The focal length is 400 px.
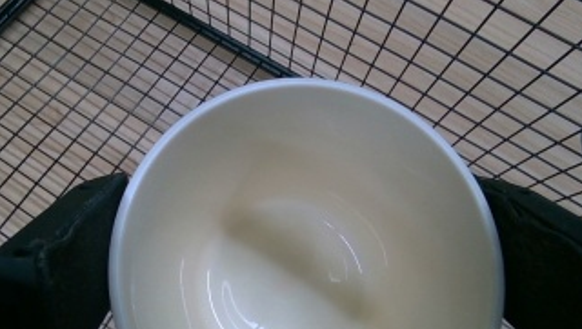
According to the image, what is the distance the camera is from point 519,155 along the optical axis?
0.700 feet

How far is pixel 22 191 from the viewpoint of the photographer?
179 millimetres

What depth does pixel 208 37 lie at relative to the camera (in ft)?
0.711

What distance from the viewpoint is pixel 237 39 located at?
218 mm

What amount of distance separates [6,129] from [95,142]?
0.046 m

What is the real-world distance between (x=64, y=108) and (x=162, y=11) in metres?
0.075

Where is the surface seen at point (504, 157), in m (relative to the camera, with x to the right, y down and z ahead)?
(0.110, -0.004, 0.212)

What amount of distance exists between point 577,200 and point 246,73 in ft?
0.599

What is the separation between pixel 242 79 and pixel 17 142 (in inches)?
4.62

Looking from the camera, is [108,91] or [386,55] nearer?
[108,91]

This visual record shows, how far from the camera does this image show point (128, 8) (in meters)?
0.219

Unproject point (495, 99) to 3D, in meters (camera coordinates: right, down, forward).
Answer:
(0.111, -0.035, 0.223)

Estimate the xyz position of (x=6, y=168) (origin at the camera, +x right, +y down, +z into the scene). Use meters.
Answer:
(-0.138, 0.002, 0.182)

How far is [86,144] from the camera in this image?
0.190 metres

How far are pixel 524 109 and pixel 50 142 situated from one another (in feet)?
0.816

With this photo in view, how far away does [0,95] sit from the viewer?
0.195 m

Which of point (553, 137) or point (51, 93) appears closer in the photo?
point (51, 93)

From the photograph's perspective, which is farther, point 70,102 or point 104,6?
point 104,6

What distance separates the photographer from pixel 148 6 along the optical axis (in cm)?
22.1

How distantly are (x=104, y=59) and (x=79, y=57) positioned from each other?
14 mm

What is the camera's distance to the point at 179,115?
0.655ft
